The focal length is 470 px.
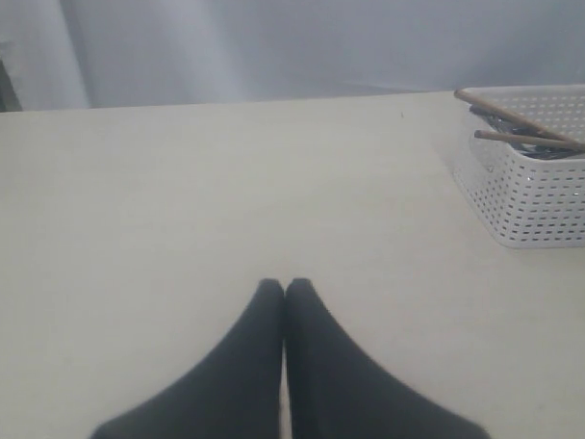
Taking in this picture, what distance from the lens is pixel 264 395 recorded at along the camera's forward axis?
0.222 feet

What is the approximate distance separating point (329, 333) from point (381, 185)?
41.2 cm

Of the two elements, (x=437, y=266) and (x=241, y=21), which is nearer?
(x=437, y=266)

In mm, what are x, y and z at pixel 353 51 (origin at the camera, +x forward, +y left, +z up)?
(679, -89, 244)

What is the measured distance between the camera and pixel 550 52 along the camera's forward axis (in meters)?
0.709

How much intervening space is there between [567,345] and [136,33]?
0.597m

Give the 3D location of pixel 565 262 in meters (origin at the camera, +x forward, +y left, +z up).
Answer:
(0.396, -0.223, -0.035)

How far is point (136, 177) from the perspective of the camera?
504mm

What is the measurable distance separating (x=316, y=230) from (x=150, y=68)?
389 millimetres

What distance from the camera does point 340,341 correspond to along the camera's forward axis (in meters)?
0.087

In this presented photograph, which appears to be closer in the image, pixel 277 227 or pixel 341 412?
pixel 341 412

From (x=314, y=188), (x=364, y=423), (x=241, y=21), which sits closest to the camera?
(x=364, y=423)

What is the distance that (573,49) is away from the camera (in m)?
0.710

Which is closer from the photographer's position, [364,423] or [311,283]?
[364,423]

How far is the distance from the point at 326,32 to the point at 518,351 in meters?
0.493

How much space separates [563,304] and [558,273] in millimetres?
34

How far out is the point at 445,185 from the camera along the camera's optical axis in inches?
19.24

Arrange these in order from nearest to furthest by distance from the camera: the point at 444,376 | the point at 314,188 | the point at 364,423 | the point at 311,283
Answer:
the point at 364,423 < the point at 444,376 < the point at 311,283 < the point at 314,188

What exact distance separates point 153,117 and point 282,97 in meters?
0.196

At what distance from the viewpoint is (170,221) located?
1.451 ft

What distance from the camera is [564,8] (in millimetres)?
668

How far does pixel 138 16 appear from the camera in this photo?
2.016ft

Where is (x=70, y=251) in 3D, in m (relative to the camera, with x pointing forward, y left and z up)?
(0.410, 0.191, -0.027)
